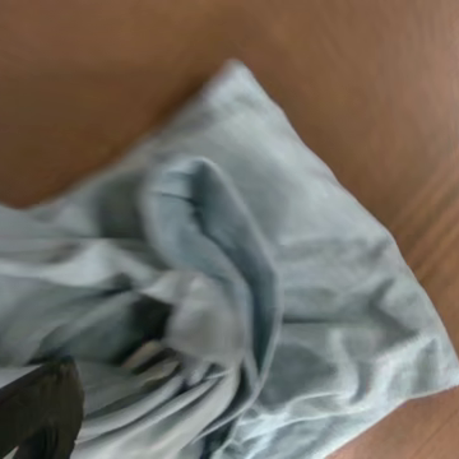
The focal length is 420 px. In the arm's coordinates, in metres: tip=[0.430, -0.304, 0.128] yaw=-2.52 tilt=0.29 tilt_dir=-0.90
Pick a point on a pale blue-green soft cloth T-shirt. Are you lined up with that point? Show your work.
Pale blue-green soft cloth T-shirt: at (214, 241)
Where the gripper would land: (286, 265)
Gap right in the picture ≈ -0.033 m
Gap up in the picture ≈ 0.012 m
Picture right, in the arm's axes = (cos(yaw), sin(yaw)) = (cos(-2.52), sin(-2.52)) = (-0.813, -0.582)
Picture up, in the arm's axes = (-sin(yaw), cos(yaw)) = (0.582, -0.813)
Move = gap right × picture right + gap up × picture up = -0.033 × (-0.813, -0.582) + 0.012 × (0.582, -0.813) = (0.034, 0.009) m
Goal = tip + move = (0.430, -0.304) + (0.034, 0.009) = (0.464, -0.295) m
Distance to move = √(0.034² + 0.009²) = 0.035 m
Lined up (within 0.02 m)? 0.035 ≥ 0.02, so no
